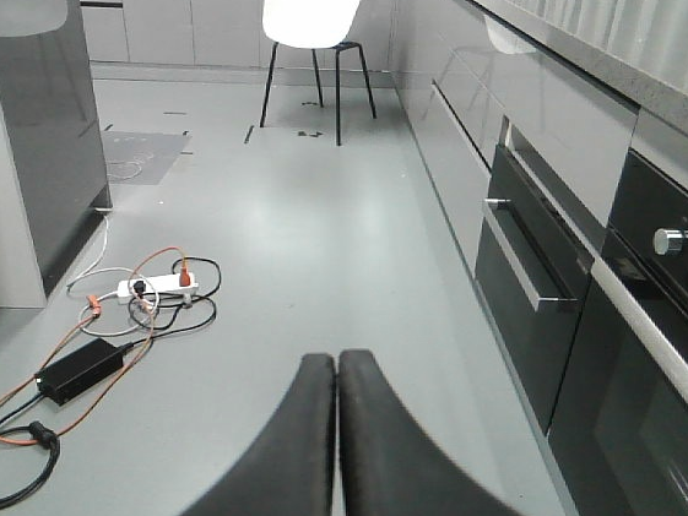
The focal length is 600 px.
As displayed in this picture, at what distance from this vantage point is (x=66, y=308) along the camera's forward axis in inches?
66.97

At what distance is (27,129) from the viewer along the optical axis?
157.1cm

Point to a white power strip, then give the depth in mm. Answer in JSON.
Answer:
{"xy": [155, 291], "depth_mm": 1740}

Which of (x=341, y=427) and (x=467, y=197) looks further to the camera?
(x=467, y=197)

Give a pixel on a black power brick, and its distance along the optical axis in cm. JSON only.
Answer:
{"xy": [81, 369], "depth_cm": 141.7}

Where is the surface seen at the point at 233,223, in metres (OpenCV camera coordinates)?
(-0.397, -0.123, 2.166)

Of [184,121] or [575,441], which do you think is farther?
[184,121]

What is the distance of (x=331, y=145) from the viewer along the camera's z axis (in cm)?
288.8

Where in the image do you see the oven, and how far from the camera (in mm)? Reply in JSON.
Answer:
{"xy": [656, 353], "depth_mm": 764}

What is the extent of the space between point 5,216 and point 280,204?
3.269 ft

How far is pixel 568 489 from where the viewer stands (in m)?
1.133

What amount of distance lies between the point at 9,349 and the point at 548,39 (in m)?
1.425

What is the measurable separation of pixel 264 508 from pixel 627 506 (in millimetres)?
970

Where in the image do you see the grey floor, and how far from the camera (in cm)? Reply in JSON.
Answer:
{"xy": [326, 243], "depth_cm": 206.4}

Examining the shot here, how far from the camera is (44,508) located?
3.785 feet

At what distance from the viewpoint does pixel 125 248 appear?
2009 millimetres

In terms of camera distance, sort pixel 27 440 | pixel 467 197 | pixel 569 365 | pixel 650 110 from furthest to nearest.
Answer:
pixel 467 197 > pixel 27 440 > pixel 569 365 > pixel 650 110

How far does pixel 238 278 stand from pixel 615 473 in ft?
3.970

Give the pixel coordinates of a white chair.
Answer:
(314, 9)

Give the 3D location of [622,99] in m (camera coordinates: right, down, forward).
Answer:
(0.390, -0.222, 0.856)

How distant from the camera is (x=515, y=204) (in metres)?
1.255

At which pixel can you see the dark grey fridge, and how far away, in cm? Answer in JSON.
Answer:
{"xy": [37, 132], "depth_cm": 162.4}

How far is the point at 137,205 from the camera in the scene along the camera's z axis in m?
2.272
